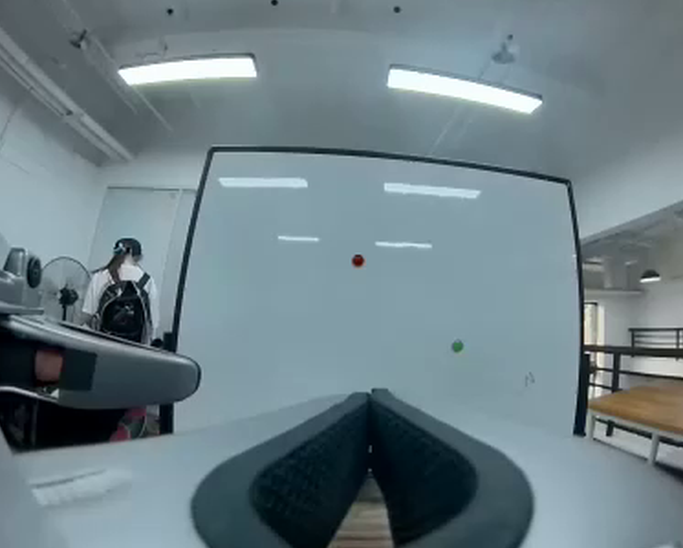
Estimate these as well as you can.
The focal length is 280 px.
From where the picture was taken, the whiteboard @ [385, 292] is about 67.5cm away.
In this image, the depth of the green magnet @ [456, 349] is roughly 64.7cm.
Of the spot at [588, 255] and the spot at [319, 257], the one nearer the lens is the spot at [319, 257].
The red magnet @ [357, 261] lies at roughly 68.8cm from the camera.
Of the spot at [542, 391] and the spot at [357, 10], the one nearer the lens is the spot at [542, 391].
The camera sees the spot at [160, 132] at a depth of 313.6cm.
The camera's distance to the spot at [249, 209] comes out to 72.0cm.
